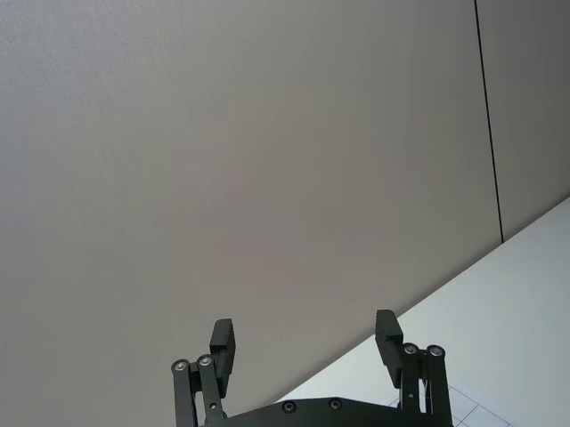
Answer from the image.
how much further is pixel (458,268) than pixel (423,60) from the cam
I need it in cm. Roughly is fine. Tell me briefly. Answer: My estimate is 12 centimetres.
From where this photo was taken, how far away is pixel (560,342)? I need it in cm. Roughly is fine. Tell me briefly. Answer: It's roughly 34 centimetres from the lens.
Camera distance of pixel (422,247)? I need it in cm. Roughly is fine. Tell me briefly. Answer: Roughly 47 centimetres from the viewpoint.
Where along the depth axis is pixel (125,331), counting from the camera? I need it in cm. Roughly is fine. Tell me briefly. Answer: Pixel (125,331) sits about 30 centimetres away.
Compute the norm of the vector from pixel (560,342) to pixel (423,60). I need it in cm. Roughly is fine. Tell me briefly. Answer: Around 33 centimetres, point to point.
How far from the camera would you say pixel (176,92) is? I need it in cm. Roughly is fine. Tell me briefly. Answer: The depth is 28 centimetres.
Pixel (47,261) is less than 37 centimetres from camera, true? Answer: yep
